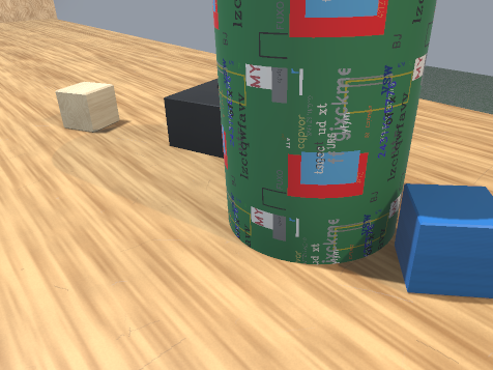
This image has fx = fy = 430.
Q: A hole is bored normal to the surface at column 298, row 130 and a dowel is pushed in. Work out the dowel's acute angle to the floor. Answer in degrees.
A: About 1°
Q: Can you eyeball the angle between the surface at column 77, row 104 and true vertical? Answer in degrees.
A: About 0°
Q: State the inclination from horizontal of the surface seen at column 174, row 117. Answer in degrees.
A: About 90°
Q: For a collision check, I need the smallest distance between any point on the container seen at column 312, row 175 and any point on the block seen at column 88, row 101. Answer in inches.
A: About 7 inches
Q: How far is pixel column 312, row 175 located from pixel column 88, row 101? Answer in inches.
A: About 10 inches
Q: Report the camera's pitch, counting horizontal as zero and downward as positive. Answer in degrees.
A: About 27°
